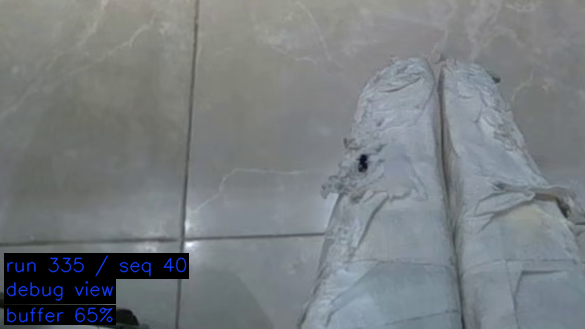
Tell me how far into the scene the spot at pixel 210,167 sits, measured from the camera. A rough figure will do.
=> 759 mm.
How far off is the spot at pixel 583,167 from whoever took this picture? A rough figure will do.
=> 673 mm.
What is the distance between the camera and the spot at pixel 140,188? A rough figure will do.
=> 769 mm.
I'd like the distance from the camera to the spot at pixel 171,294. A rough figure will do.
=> 729 mm.
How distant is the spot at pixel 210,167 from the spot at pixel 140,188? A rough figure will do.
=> 81 mm.
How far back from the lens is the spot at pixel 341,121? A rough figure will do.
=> 750 mm.
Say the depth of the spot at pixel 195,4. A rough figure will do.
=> 819 mm.
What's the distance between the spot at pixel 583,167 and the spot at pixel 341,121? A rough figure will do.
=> 265 mm.
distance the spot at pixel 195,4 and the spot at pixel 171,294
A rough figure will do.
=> 340 mm.
